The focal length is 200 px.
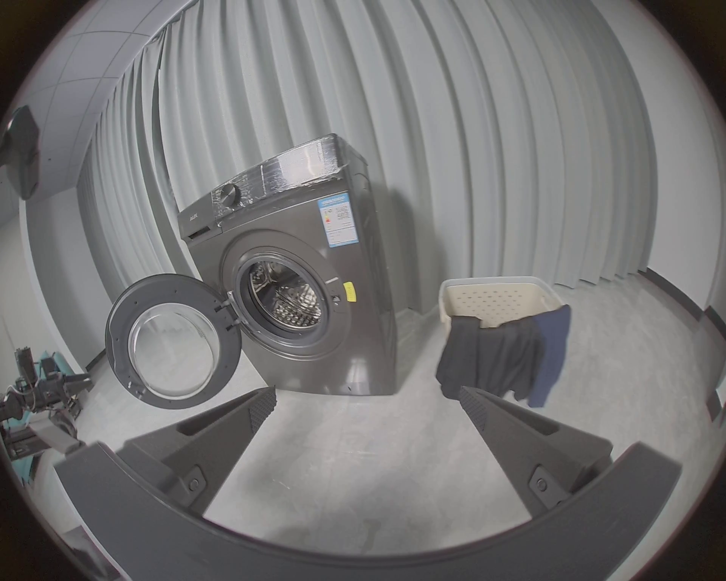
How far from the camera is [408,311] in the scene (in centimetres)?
118.8

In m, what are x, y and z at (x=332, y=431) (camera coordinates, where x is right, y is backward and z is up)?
(-0.110, -0.619, -0.515)

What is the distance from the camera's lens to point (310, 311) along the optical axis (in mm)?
814

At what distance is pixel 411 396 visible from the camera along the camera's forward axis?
68.7 cm

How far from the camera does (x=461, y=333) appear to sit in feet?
1.578

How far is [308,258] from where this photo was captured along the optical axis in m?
0.479

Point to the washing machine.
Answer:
[374, 265]

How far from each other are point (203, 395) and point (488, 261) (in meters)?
1.381

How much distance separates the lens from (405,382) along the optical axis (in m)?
0.755

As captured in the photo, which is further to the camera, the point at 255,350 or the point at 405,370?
the point at 405,370

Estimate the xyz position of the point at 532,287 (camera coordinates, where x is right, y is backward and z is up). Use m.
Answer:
(0.618, -0.579, 0.009)

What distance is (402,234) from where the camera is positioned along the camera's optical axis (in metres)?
0.966

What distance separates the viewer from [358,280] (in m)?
0.478

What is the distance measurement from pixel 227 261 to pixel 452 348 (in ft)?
2.318

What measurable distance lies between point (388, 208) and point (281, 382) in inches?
37.87

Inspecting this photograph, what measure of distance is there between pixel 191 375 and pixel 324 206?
678mm

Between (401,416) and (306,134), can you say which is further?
(306,134)
